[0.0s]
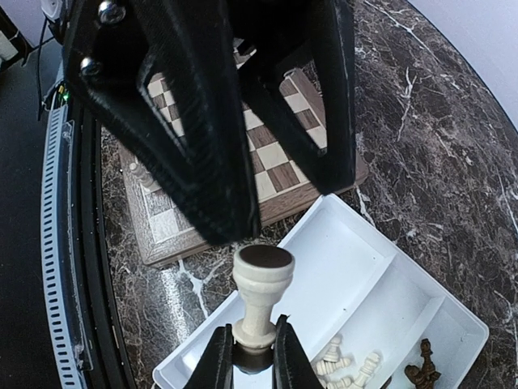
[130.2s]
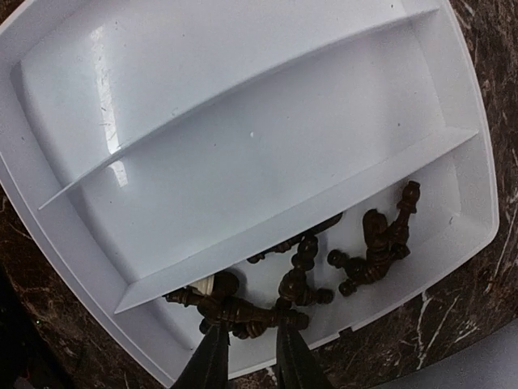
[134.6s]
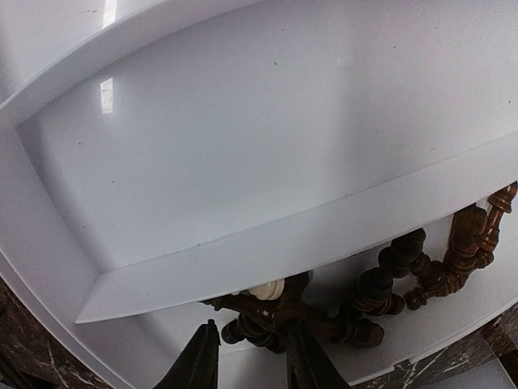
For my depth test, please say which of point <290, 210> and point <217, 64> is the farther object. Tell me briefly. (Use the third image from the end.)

Ranking point <290, 210> and point <217, 64> by depth, the farther comes out as point <290, 210>.

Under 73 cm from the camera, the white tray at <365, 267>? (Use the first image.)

Yes

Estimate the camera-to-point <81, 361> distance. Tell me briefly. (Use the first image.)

Seen from the camera, point <81, 361> lies at a depth of 27.0 cm.

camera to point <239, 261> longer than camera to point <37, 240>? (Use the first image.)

No

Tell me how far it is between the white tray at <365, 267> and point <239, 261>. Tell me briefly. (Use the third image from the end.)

The white tray at <365, 267> and point <239, 261> sit about 26.1 cm from each other.

